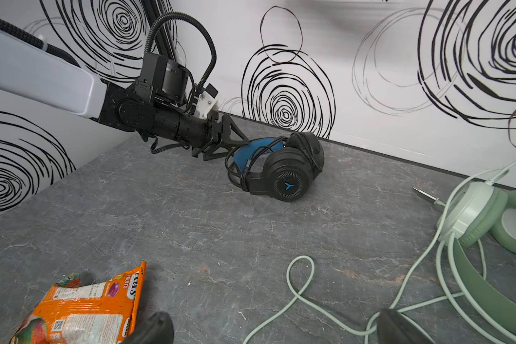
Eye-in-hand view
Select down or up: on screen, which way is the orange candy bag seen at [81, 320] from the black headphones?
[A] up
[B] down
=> B
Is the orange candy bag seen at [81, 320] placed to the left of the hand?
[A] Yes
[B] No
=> A
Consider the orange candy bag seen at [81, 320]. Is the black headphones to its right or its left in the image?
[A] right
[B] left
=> A
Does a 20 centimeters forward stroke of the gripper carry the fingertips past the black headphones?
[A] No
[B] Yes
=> A
